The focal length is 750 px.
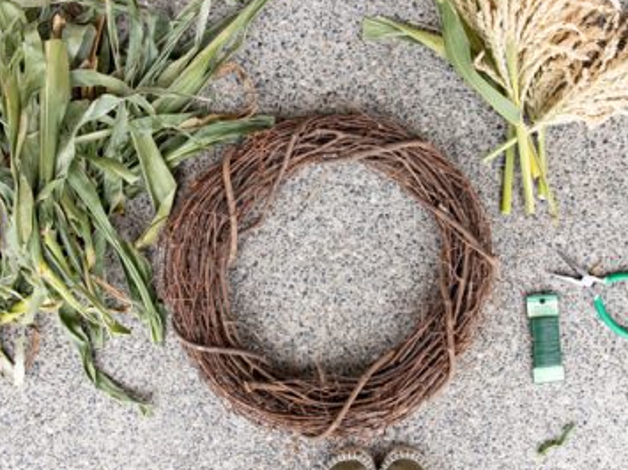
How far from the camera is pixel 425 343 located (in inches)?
55.5

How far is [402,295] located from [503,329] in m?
0.21

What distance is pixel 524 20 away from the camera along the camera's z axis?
1.20m

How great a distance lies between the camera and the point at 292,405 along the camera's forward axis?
1428mm

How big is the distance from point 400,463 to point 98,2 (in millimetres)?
1045

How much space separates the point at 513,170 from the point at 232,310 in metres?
0.62

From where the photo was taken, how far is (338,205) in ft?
4.81

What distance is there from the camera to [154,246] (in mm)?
1494

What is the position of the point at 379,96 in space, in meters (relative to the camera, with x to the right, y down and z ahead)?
(0.13, -0.27, 1.44)

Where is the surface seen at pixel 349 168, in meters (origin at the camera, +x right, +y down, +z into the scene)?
(0.07, -0.13, 1.46)

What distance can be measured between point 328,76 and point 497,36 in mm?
353

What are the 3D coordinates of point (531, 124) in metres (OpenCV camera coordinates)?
(0.41, -0.21, 1.40)

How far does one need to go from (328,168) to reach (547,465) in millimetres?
737

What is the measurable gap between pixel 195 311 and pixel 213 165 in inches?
11.2

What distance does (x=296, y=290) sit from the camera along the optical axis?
149 centimetres

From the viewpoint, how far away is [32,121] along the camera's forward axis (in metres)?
1.30

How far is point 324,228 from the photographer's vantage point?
1470 mm

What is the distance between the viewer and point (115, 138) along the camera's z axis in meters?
1.33
